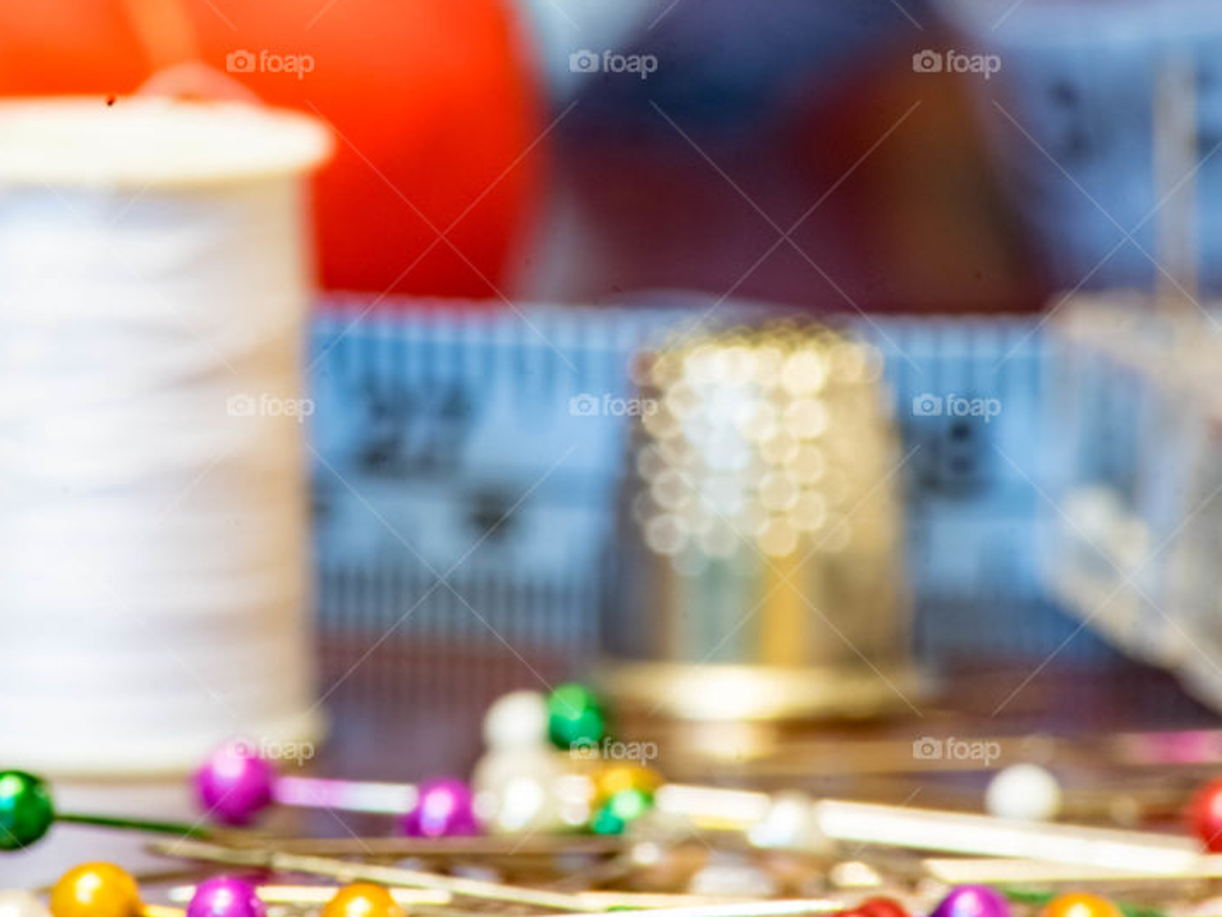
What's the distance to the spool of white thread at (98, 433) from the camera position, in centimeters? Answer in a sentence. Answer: The spool of white thread at (98, 433) is at a depth of 23.5 cm.
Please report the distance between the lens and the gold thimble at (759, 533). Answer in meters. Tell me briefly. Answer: The gold thimble at (759, 533) sits 0.253 m from the camera.
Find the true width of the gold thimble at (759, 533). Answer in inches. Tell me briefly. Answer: In reality, the gold thimble at (759, 533) is 0.6 in wide.
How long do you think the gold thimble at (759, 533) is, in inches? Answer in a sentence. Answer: Along its longest axis, the gold thimble at (759, 533) measures 0.9 in.
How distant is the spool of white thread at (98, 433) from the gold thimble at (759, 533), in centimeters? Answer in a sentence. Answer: Going straight from the gold thimble at (759, 533) to the spool of white thread at (98, 433) covers 4.0 cm.
